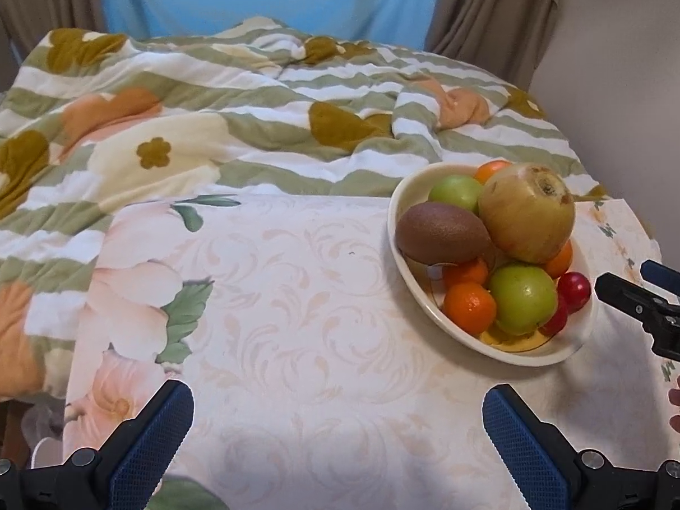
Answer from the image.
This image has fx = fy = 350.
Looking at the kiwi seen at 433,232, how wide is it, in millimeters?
39 mm

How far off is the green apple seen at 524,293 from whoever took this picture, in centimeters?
20.9 cm

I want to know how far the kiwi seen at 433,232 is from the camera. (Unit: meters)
0.210 m

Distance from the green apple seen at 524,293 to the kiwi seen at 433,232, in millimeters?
76 mm

